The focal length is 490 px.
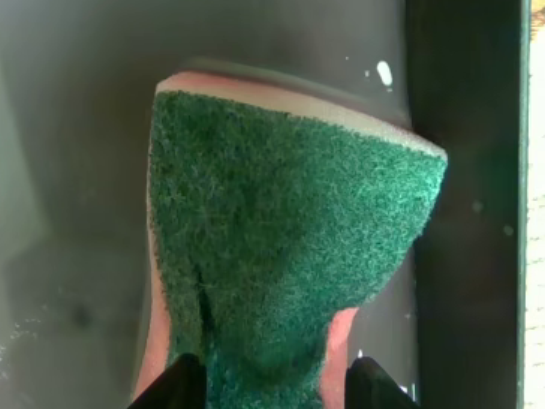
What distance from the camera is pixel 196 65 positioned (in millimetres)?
109

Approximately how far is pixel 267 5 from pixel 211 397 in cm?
8.2

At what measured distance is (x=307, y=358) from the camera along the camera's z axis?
93 mm

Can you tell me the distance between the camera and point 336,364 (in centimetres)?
9.5

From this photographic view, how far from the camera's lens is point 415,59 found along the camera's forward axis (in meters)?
0.101

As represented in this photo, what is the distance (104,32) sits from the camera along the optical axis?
0.108 metres

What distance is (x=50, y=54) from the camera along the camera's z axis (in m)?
0.110

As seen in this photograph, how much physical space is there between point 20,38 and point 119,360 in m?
0.083

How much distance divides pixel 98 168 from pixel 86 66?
2.3cm

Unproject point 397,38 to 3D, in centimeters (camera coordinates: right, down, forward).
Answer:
(2.7, -3.6, 10.4)

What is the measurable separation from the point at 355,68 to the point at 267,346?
6.2cm

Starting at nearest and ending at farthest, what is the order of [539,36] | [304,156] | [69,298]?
1. [304,156]
2. [539,36]
3. [69,298]

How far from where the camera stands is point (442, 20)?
0.088 metres

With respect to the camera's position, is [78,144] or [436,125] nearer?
[436,125]

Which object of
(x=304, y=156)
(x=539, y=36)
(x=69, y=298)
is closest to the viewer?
(x=304, y=156)

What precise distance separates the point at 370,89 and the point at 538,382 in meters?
0.088

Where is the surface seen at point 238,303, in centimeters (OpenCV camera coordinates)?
(-0.6, 1.8, 8.9)

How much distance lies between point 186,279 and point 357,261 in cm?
3.1

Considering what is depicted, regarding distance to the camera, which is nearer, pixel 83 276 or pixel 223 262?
pixel 223 262

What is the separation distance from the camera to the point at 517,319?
7.6 centimetres

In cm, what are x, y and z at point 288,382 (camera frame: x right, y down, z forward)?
(0.3, 3.4, 9.3)

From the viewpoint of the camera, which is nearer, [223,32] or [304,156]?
[304,156]

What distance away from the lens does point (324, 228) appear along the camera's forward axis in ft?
0.274
